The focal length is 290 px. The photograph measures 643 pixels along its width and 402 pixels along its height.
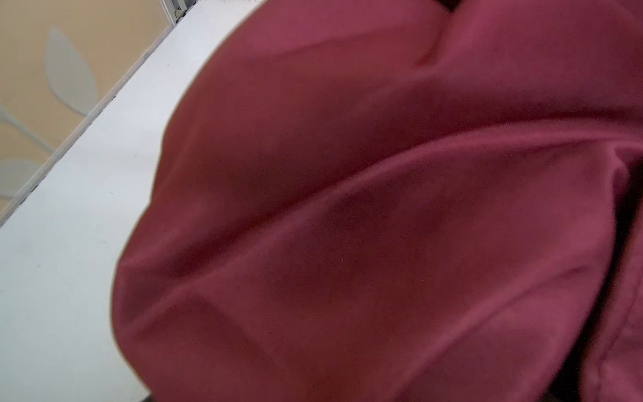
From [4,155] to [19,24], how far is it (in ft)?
0.33

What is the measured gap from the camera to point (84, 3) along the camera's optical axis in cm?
31.6

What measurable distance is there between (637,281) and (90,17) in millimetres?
444

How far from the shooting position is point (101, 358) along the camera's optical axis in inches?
6.09

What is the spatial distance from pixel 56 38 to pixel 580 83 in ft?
1.29

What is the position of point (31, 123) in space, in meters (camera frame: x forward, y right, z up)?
(0.282, -0.247, 0.061)

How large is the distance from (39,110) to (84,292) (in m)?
0.20

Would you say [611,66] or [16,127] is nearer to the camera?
[611,66]

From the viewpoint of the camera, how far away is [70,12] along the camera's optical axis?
0.30 m

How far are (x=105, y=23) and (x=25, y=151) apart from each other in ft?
0.48

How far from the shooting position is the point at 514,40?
0.06m

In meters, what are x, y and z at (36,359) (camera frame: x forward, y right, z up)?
(0.157, -0.139, -0.073)

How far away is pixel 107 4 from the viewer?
338 mm

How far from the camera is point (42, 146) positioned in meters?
0.29

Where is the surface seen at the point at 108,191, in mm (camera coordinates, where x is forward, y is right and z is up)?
(217, -144, 6)

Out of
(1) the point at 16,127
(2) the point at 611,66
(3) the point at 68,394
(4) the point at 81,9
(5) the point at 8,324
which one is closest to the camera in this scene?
(2) the point at 611,66

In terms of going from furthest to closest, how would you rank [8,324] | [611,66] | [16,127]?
[16,127] → [8,324] → [611,66]

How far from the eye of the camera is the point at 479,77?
5.9cm

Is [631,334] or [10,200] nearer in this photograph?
[631,334]

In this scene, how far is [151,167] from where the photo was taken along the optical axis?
0.23 m

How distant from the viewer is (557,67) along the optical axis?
6.1 centimetres

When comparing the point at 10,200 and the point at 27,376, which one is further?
the point at 10,200

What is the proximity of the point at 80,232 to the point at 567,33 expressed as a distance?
252 mm
